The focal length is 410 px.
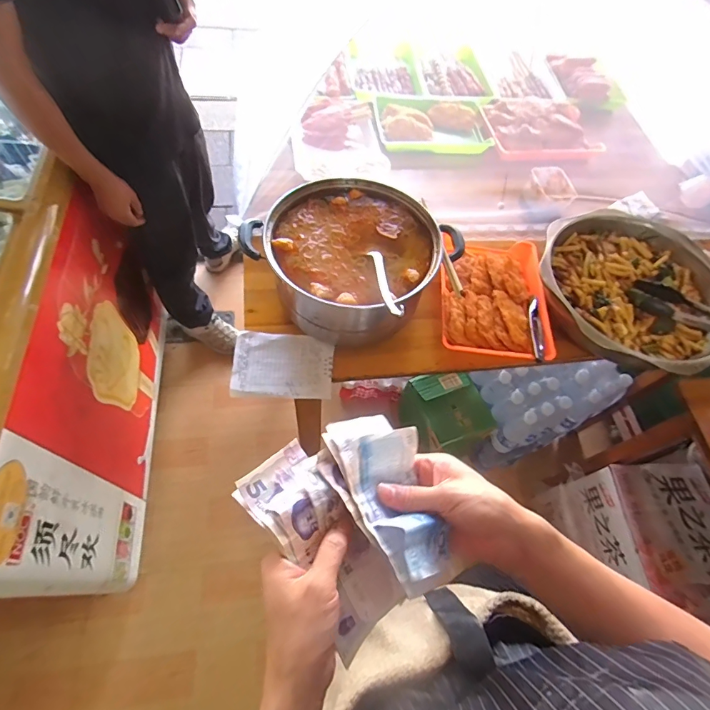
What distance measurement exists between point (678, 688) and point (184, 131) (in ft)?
3.905

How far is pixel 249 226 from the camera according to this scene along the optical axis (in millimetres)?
688

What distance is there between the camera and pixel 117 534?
1.013 metres

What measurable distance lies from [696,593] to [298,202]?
1.154 meters

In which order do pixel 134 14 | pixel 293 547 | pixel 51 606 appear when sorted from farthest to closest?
pixel 51 606, pixel 134 14, pixel 293 547

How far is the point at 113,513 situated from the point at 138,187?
77.7 centimetres

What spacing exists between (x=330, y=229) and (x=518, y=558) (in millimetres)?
572

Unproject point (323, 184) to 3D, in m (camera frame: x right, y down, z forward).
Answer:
(-0.057, -0.313, 0.759)

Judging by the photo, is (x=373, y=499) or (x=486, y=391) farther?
(x=486, y=391)

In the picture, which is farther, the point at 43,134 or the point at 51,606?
the point at 51,606

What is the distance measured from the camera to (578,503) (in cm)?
111.4

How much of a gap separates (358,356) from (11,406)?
56.2 centimetres

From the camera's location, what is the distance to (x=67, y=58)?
72.6cm

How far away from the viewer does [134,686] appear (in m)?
1.062

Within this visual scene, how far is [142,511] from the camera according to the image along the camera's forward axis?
1169mm

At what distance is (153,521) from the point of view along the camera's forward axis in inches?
49.16

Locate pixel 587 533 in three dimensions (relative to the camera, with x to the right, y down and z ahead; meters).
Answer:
(0.606, 0.465, 1.078)

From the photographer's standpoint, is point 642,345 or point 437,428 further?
point 437,428

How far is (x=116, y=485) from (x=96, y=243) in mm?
587

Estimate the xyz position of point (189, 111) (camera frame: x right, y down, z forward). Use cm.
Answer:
(-39.8, -58.7, 99.5)

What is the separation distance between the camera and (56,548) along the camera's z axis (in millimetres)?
760

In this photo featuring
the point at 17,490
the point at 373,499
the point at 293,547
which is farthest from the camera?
the point at 17,490

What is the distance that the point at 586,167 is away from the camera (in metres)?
1.154
